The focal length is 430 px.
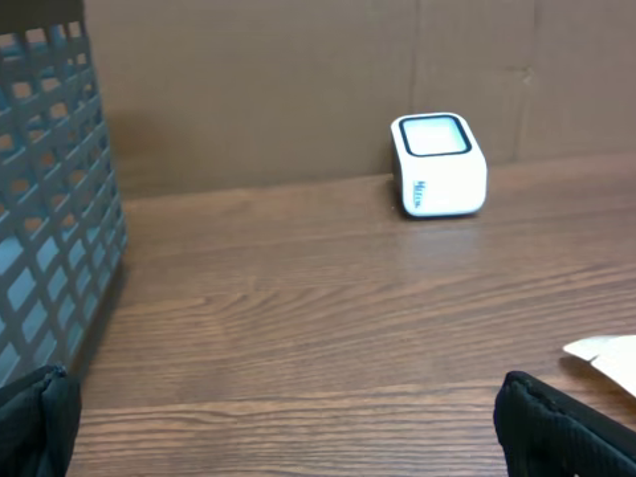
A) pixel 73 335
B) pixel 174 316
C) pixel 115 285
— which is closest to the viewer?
pixel 73 335

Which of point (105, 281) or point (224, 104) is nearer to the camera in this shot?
point (105, 281)

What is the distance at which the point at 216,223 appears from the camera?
0.534m

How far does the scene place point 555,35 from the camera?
21.82 inches

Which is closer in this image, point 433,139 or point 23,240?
point 23,240

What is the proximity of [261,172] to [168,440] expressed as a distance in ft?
1.376

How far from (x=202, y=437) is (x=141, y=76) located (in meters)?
0.472

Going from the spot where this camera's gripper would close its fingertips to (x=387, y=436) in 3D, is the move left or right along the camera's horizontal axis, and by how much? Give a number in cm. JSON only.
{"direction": "right", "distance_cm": 5.2}

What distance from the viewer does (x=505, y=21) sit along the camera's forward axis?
0.544 meters

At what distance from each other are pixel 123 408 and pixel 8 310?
0.123 metres

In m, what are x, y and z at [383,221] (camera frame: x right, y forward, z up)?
(0.074, 0.507, 0.019)

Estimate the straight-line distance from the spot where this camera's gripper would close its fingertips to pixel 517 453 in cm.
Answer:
5.1

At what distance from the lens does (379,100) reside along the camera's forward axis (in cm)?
58.2

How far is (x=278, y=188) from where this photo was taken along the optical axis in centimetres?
61.0

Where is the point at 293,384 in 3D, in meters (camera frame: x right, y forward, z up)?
(-0.018, 0.308, -0.105)

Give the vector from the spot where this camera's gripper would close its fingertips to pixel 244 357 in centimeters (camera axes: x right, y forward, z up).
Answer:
(-4.9, 23.8, -5.9)

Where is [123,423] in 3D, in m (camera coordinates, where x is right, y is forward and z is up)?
(-0.133, 0.283, -0.127)

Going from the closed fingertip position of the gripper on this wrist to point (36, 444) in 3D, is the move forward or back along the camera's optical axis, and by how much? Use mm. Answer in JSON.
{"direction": "back", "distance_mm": 17}

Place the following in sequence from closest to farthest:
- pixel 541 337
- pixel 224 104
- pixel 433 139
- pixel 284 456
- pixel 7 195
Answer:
pixel 7 195 < pixel 284 456 < pixel 541 337 < pixel 433 139 < pixel 224 104

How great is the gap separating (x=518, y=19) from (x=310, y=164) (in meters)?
0.312

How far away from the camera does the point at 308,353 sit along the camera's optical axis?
0.334 meters

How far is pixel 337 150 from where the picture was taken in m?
0.613

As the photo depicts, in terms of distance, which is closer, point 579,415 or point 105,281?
point 579,415

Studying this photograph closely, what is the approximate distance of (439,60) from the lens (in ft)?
1.843

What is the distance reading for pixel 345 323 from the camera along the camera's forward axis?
36.1 centimetres

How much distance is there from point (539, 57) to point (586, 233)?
250 millimetres

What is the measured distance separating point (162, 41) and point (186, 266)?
300 millimetres
